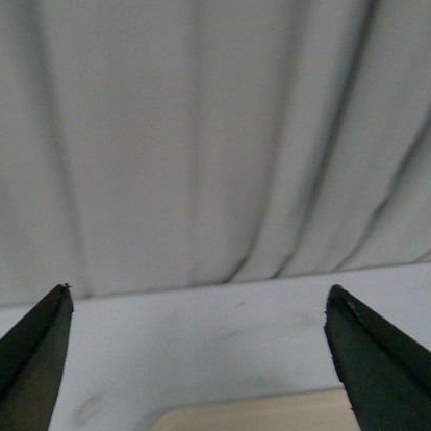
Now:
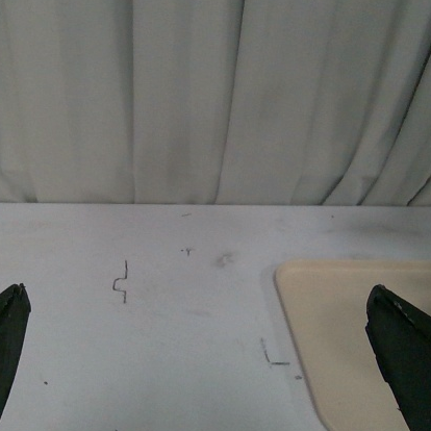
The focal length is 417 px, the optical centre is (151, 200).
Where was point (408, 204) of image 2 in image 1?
[335, 270]
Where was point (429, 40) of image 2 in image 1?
[341, 97]
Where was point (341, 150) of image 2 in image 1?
[242, 230]
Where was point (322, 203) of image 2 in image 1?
[229, 281]
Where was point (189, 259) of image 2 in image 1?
hidden
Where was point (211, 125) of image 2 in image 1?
[54, 226]
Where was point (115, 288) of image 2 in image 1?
out of view
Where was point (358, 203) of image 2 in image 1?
[274, 276]
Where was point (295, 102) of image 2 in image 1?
[163, 191]
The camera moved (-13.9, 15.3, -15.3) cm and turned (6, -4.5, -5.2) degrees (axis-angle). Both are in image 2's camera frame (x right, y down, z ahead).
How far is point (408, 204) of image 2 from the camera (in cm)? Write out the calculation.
In image 1: (335, 270)
Lens distortion: small
With the camera's turn undone = (335, 270) rotated by (-6, 4.5, 5.2) degrees = (371, 339)
Shift in y = 339 - 204 = 135 px
Pixels from centre = 339 - 200 = 139 px
Depth = (focal length * move down - pixels from centre * move ahead) / shift = (417 * 15.3 - 139 * (-15.3)) / 135 = (6380.1 - (-2126.7)) / 135 = 8506.8 / 135 = 63.0 cm
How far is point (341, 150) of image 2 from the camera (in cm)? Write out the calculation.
In image 1: (242, 230)
Lens distortion: small
With the camera's turn undone = (242, 230) rotated by (-6, 4.5, 5.2) degrees = (273, 285)
Shift in y = 285 - 150 = 135 px
Pixels from centre = 285 - 200 = 85 px
Depth = (focal length * move down - pixels from centre * move ahead) / shift = (417 * 15.3 - 85 * (-15.3)) / 135 = (6380.1 - (-1300.5)) / 135 = 7680.6 / 135 = 56.9 cm
